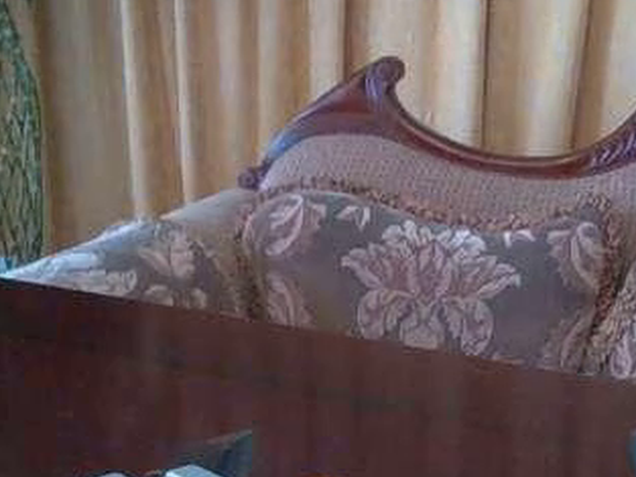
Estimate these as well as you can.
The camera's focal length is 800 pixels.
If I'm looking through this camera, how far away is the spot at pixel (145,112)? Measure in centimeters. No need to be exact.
255 centimeters
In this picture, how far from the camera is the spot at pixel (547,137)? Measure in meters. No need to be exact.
2.06 meters
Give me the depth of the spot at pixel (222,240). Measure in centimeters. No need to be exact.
156 centimeters
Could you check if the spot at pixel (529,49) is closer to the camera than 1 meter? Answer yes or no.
no
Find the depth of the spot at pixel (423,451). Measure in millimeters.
347 millimeters
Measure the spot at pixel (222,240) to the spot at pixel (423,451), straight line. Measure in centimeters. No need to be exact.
124 centimeters
